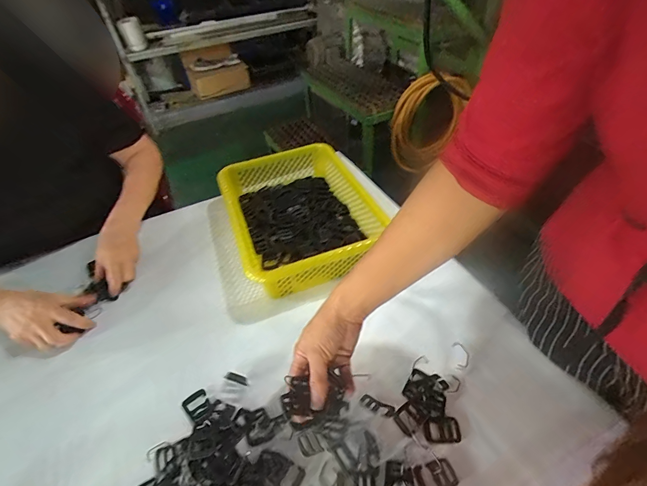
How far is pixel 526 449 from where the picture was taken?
0.41 meters

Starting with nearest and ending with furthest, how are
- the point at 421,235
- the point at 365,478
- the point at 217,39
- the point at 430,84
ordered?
the point at 421,235 → the point at 365,478 → the point at 430,84 → the point at 217,39

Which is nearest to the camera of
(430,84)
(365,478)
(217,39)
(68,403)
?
(365,478)

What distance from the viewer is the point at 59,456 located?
0.43m

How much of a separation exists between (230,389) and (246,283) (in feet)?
0.63

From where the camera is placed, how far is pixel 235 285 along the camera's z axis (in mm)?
624

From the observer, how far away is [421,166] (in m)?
1.62

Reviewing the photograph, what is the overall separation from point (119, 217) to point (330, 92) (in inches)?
66.23

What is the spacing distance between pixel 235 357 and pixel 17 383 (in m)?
0.32

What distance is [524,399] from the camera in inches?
17.54

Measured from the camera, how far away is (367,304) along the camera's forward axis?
0.39 meters

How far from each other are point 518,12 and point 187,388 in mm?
542

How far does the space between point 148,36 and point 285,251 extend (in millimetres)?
2292

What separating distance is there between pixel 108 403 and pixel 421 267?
0.46 meters

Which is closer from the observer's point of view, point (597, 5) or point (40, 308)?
point (597, 5)

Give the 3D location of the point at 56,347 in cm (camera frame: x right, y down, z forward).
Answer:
(-41.1, 16.1, 53.6)

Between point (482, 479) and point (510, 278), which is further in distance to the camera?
point (510, 278)

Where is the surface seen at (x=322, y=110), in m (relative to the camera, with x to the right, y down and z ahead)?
(-0.007, -0.766, 2.011)

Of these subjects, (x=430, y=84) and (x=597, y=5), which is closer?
(x=597, y=5)

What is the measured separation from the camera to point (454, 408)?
0.45 meters

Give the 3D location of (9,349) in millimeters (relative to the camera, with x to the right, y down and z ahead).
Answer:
(-486, 164, 539)

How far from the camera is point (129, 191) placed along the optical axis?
70.6cm

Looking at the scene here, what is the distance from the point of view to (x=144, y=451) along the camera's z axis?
16.86 inches
